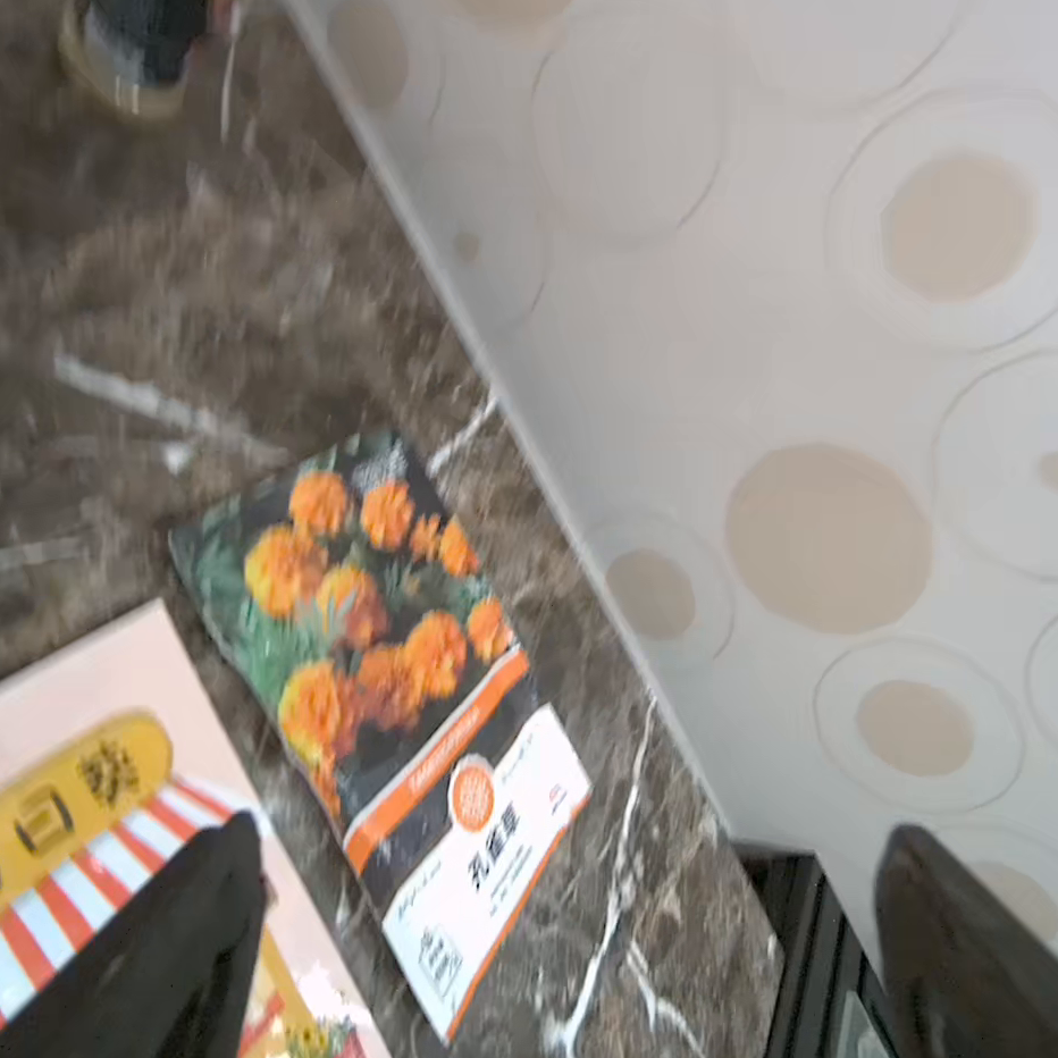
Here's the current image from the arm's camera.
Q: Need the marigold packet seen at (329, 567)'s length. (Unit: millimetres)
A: around 176 millimetres
